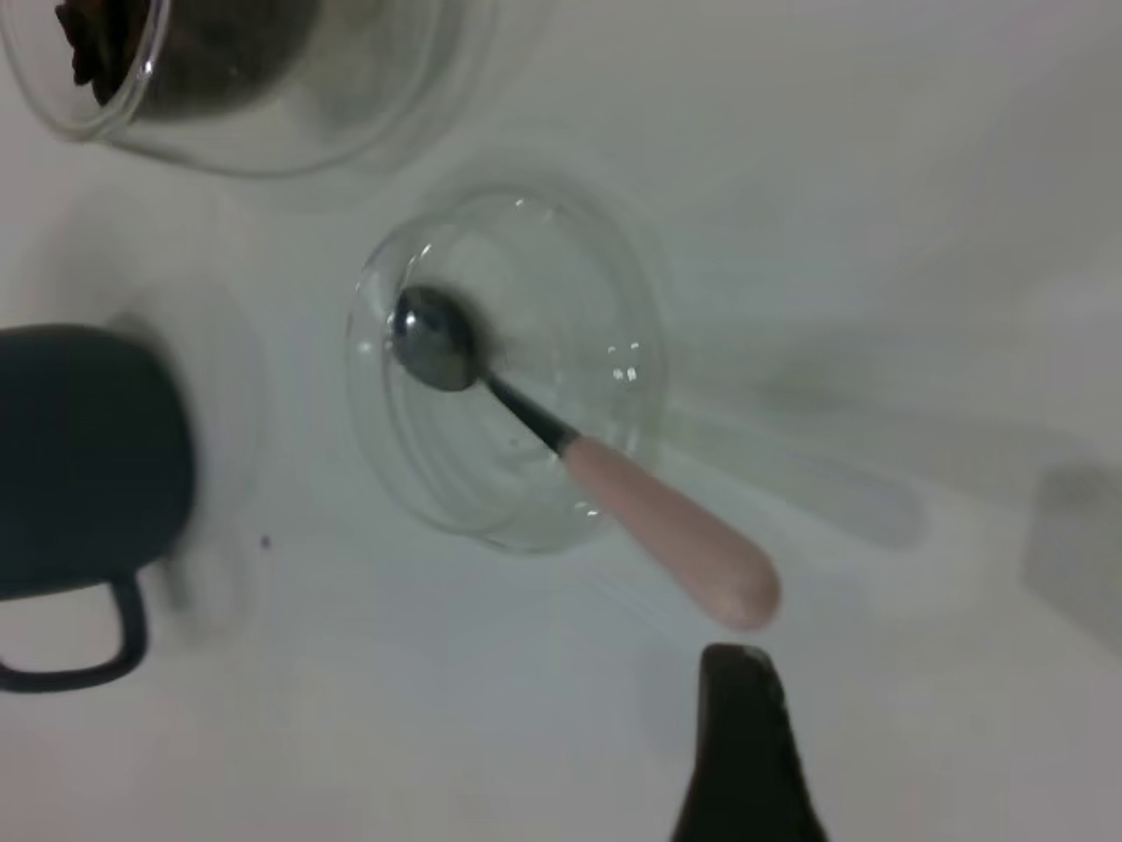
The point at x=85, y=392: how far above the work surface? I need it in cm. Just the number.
4
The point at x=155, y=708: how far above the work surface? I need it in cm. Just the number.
0
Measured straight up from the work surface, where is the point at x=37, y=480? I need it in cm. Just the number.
6
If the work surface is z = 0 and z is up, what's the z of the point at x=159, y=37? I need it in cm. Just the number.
7
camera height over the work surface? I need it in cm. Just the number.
19
